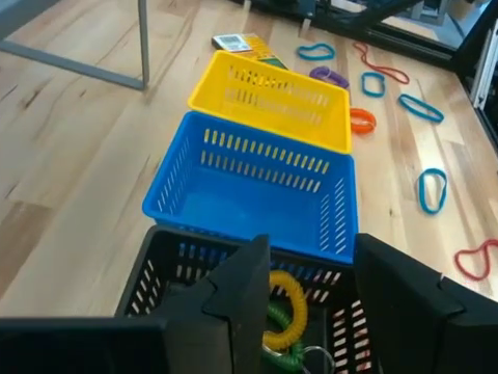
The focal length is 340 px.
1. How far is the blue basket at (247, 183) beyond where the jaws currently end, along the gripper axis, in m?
0.213m.
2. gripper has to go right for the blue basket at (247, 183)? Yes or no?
No.
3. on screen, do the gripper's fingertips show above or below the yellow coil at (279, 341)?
Above.
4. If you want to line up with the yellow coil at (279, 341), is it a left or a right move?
Left.
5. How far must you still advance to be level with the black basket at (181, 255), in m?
0.104m.
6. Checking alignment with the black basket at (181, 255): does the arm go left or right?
Left.
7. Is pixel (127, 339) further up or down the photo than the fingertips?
Down.
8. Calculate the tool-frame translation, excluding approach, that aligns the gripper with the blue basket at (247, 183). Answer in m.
Left: 0.048m, down: 0.050m.
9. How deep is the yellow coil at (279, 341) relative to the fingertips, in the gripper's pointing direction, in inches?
3.2in.
